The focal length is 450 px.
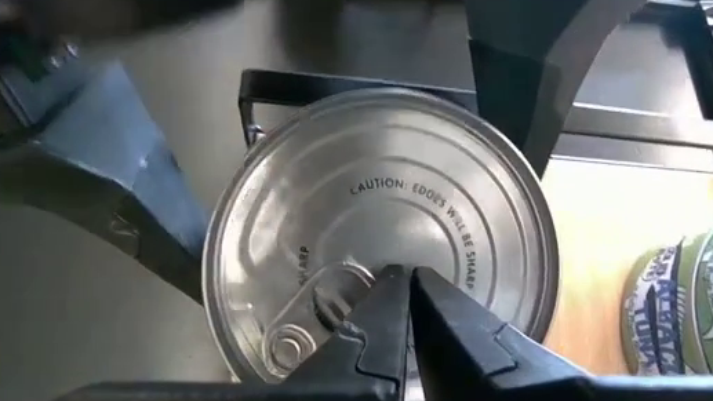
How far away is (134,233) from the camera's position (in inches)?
3.97

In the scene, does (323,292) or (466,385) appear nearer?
(466,385)

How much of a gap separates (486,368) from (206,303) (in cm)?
6.8

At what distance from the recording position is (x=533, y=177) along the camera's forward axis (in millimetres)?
110

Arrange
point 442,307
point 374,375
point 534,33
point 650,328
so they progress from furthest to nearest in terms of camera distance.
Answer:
point 650,328 > point 534,33 > point 442,307 > point 374,375

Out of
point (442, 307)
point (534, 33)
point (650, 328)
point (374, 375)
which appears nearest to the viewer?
point (374, 375)

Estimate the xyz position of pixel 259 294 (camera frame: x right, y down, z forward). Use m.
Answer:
(-0.023, 0.022, 0.105)

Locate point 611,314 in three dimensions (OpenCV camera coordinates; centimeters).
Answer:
(9.5, 4.3, 16.0)

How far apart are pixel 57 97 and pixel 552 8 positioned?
0.326 ft

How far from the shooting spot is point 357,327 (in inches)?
2.84

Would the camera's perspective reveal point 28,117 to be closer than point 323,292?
Yes

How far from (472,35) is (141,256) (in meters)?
0.103

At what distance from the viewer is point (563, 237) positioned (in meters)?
0.168

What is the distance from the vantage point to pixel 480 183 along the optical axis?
110mm

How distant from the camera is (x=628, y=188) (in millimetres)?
181

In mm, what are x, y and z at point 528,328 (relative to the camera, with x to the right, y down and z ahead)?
(42, 31, 105)

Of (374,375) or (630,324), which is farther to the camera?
(630,324)

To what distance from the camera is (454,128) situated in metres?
0.109

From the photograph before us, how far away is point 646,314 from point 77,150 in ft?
0.553

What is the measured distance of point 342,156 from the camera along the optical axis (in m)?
0.108

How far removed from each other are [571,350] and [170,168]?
0.143 meters

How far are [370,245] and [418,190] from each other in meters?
0.018

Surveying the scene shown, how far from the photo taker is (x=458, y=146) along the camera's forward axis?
0.359 ft
